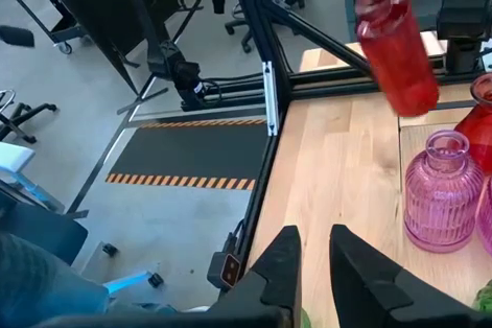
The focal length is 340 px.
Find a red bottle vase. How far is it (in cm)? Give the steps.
Pixel: (388, 30)
Endpoints: (370, 64), (423, 46)
Size in the image = √((423 − 370)² + (64 − 46)²) = 56 px
Actual size ≈ 5.0 cm
Distance from the camera = focal length × actual size ÷ size in the image = 340 × 5.0 ÷ 56 = 30.4 cm
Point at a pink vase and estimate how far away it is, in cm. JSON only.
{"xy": [443, 173], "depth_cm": 28.4}
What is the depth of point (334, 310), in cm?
47.5
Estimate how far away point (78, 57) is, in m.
3.441
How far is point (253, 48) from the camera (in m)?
2.494
